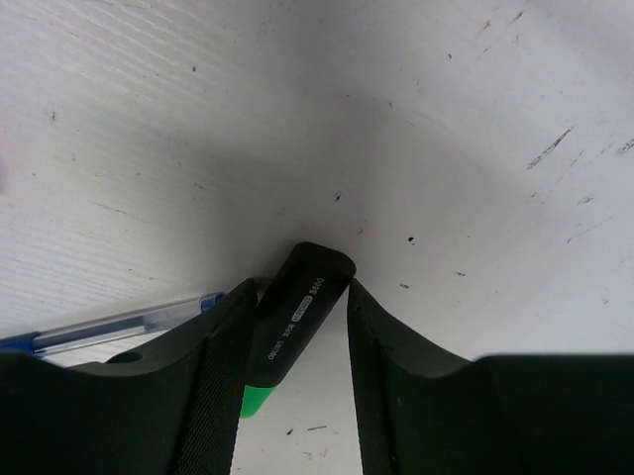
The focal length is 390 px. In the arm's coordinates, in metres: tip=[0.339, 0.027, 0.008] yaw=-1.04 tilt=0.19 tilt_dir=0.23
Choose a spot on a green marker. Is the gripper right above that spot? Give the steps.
Green marker: pixel (315, 274)
Where the gripper would land: (300, 286)
Error right in the image ~ 0.004 m
Error up in the image ~ 0.015 m
Image right, in the arm's axes = (cos(yaw), sin(yaw)) = (cos(-1.04), sin(-1.04)) = (0.506, -0.862)
Image up, in the arm's axes = (-sin(yaw), cos(yaw)) = (0.862, 0.506)
Move = error right * image right + error up * image up = 0.004 * (0.506, -0.862) + 0.015 * (0.862, 0.506) = (0.015, 0.004) m
New position = tip + move = (0.339, 0.027) + (0.015, 0.004) = (0.354, 0.031) m
Length of the move = sqrt(0.015**2 + 0.004**2) = 0.016 m
Lined up (within 0.02 m)? 0.016 < 0.02, so yes
